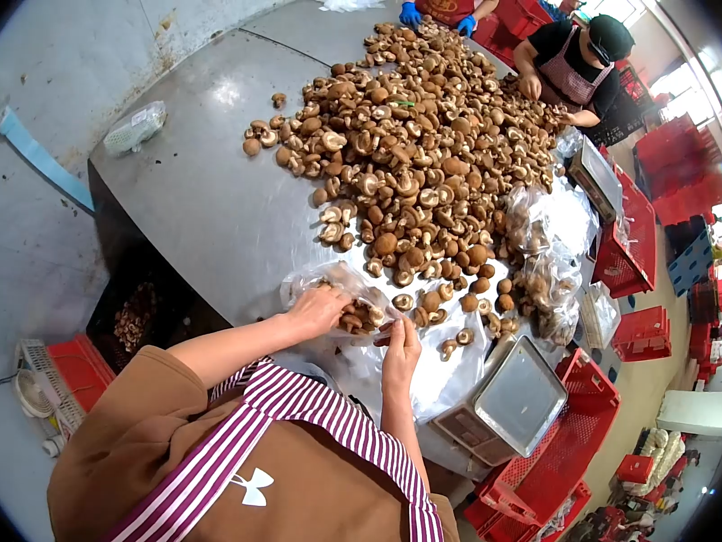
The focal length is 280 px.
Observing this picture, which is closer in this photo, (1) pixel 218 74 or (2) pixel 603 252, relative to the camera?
(1) pixel 218 74

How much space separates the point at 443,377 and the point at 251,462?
57.5 centimetres

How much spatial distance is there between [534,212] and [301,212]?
24.81 inches

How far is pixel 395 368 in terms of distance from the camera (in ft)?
1.35

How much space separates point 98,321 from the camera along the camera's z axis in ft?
3.17

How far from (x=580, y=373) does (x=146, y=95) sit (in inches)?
77.38

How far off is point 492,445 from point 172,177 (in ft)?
3.91

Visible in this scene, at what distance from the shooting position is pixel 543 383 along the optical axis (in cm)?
61.5

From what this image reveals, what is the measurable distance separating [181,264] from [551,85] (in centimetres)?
162.3

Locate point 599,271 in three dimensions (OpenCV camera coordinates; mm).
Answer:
(1186, 4, 994)

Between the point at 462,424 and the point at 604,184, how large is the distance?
3.696 ft

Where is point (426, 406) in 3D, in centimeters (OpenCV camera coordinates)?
(16.3, 33.1, 61.1)

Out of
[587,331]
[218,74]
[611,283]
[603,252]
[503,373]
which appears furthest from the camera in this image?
[587,331]

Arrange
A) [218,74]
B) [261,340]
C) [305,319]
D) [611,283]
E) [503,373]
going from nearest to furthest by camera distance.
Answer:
[261,340] → [305,319] → [503,373] → [218,74] → [611,283]

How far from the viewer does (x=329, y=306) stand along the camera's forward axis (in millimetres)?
502

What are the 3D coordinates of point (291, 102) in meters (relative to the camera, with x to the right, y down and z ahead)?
(-0.206, -0.508, 0.705)

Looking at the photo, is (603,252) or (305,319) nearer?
(305,319)

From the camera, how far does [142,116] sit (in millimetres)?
531

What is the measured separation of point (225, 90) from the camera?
26.95 inches

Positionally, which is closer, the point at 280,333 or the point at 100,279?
the point at 280,333

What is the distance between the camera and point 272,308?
2.081 ft

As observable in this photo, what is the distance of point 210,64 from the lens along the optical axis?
27.31 inches

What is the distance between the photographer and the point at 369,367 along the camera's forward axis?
23.63 inches
